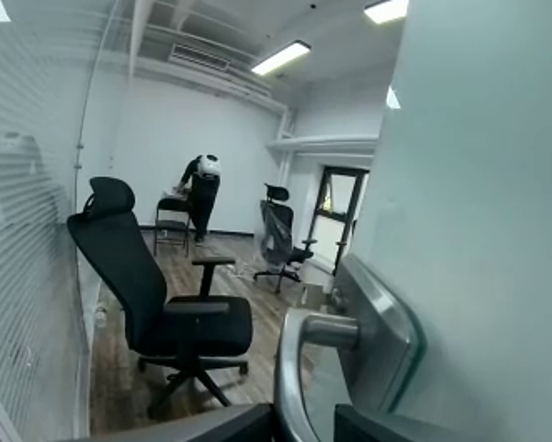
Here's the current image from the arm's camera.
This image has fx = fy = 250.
Is the point at (277, 259) set back farther from the camera than the point at (195, 115)? (yes/no)

no

Given the point at (217, 371) and the point at (327, 247), return the one farther from the camera.

the point at (327, 247)

I'd like to know the distance between the point at (232, 92) and the point at (327, 247). Answer in cm.

281 cm

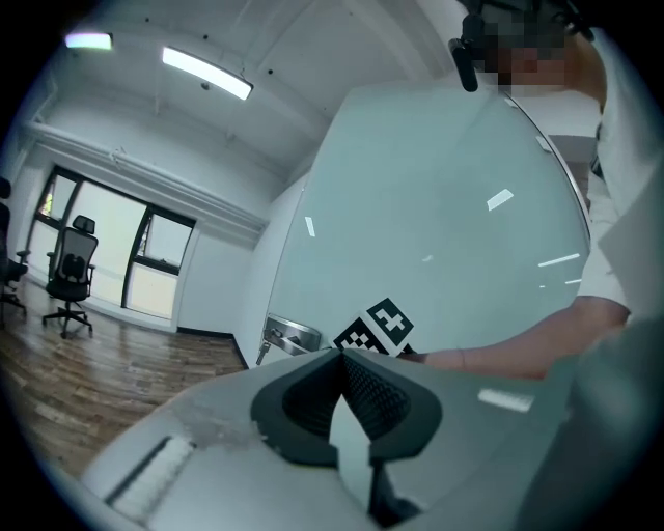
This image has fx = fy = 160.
I'd like to know the distance between the point at (279, 151) and the point at (221, 314). Answer in cm.

272 cm

